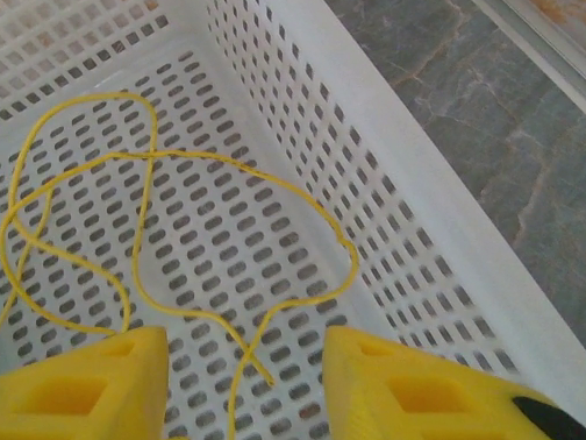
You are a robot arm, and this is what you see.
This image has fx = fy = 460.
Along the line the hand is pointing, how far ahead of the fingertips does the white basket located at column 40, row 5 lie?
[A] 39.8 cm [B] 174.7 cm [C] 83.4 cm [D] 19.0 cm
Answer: D
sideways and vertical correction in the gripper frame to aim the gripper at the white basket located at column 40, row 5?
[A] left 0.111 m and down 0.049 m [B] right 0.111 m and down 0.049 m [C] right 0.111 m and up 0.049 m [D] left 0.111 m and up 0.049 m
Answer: D
